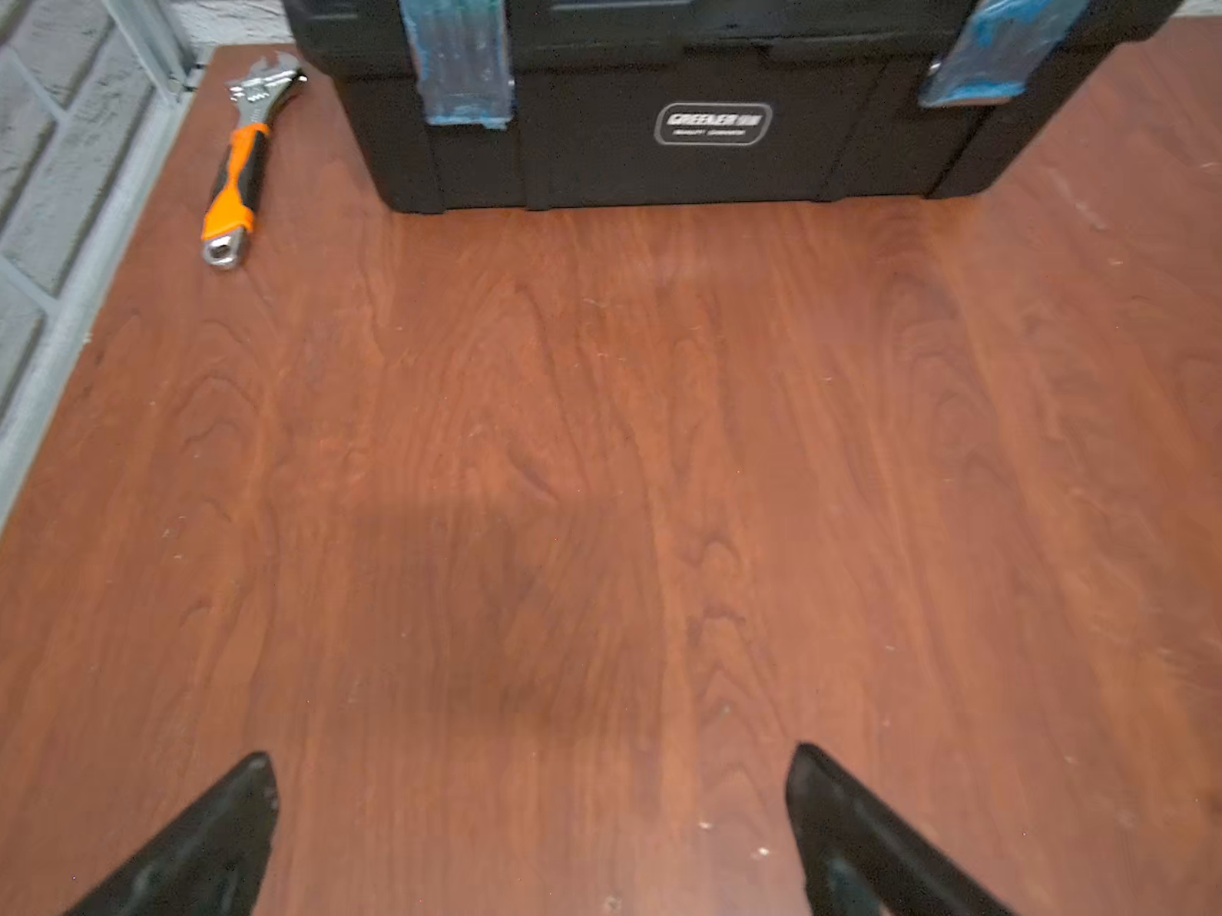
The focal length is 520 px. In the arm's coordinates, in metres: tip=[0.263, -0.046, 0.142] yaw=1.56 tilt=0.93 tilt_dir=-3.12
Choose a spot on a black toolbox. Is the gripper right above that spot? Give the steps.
Black toolbox: pixel (689, 103)
Spot straight below the gripper: (552, 758)
Error right in the picture ≈ 0.080 m
Error up in the picture ≈ 0.294 m
Picture right, in the arm's axes = (cos(yaw), sin(yaw)) = (cos(1.56), sin(1.56)) = (0.011, 1.000)
Picture up, in the arm's axes = (-sin(yaw), cos(yaw)) = (-1.000, 0.011)
Move = error right * picture right + error up * picture up = 0.080 * (0.011, 1.000) + 0.294 * (-1.000, 0.011) = (-0.293, 0.083) m
Goal = tip + move = (0.263, -0.046) + (-0.293, 0.083) = (-0.030, 0.037) m
Length of the move = sqrt((-0.293)^2 + 0.083^2) = 0.305 m
Lined up (within 0.02 m)? 0.305 >= 0.02, so no
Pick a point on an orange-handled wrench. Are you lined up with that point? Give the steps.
Orange-handled wrench: pixel (241, 168)
Spot straight below the gripper: (552, 758)
Error right in the picture ≈ -0.217 m
Error up in the picture ≈ 0.353 m
Picture right, in the arm's axes = (cos(yaw), sin(yaw)) = (cos(1.56), sin(1.56)) = (0.011, 1.000)
Picture up, in the arm's axes = (-sin(yaw), cos(yaw)) = (-1.000, 0.011)
Move = error right * picture right + error up * picture up = -0.217 * (0.011, 1.000) + 0.353 * (-1.000, 0.011) = (-0.355, -0.213) m
Goal = tip + move = (0.263, -0.046) + (-0.355, -0.213) = (-0.092, -0.259) m
Length of the move = sqrt((-0.355)^2 + (-0.213)^2) = 0.414 m
Lined up (within 0.02 m)? 0.414 >= 0.02, so no
